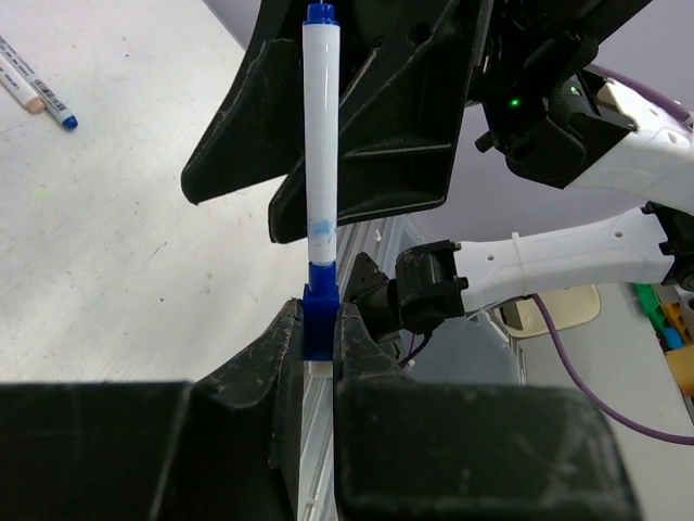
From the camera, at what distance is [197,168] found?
15.6cm

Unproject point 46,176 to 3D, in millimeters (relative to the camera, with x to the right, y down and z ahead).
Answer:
(-219, -66, 315)

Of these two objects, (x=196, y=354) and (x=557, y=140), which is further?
(x=196, y=354)

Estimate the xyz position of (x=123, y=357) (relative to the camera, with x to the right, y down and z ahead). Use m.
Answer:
(-0.158, 0.068, 0.309)

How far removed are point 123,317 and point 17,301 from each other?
6.7cm

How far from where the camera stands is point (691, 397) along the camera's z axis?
1.93 meters

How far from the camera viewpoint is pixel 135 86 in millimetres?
412

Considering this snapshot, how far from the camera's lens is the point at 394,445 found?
0.03 metres

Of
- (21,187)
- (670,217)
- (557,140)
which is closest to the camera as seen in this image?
(557,140)

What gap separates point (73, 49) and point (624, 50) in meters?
0.60

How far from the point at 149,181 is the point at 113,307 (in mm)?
126

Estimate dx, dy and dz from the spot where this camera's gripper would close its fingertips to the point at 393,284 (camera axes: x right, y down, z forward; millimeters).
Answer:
(70, 8, 362)

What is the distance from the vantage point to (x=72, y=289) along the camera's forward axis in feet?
0.98

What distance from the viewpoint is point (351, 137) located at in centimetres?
13.9

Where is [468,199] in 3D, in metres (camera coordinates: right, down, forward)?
(0.225, -0.113, 0.736)

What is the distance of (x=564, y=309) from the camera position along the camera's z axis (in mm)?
1938

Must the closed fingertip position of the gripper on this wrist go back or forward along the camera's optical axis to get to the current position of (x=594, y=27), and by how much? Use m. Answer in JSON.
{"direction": "forward", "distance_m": 0.062}

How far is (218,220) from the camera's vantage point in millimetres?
431

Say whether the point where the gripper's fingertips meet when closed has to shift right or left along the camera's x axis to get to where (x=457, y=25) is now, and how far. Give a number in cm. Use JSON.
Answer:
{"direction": "right", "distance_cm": 4.5}

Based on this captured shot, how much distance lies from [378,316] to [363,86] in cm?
39.3

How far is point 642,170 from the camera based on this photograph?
294mm

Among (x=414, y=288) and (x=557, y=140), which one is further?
(x=414, y=288)

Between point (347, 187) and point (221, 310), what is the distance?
276 millimetres

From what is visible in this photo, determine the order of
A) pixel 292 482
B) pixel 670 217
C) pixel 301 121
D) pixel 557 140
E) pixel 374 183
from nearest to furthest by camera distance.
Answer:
pixel 292 482 < pixel 374 183 < pixel 301 121 < pixel 557 140 < pixel 670 217

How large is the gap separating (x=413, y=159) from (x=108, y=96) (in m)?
0.34

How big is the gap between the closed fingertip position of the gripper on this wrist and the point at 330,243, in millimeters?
30

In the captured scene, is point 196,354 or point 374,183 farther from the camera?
point 196,354
